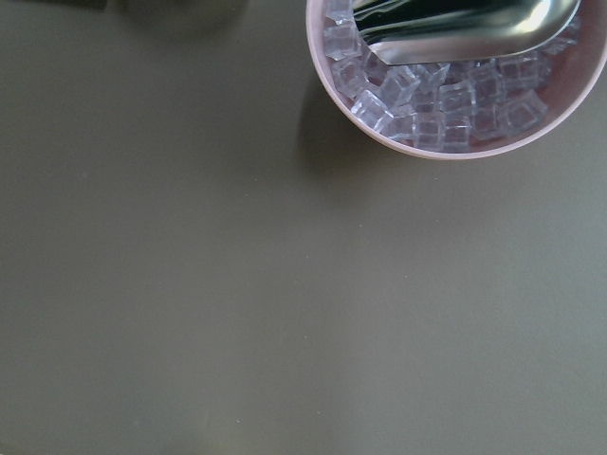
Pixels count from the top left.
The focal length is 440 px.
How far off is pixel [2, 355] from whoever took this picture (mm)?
About 414 millimeters from the camera.
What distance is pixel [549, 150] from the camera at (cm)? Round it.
Pixel [549, 150] sits about 37 centimeters away.
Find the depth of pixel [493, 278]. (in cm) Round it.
It's roughly 37 centimeters from the lens.
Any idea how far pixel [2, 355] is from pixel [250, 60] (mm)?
About 364 millimeters.
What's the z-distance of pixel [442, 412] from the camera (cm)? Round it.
I'd say 37 centimeters.
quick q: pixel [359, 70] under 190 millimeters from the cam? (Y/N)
N
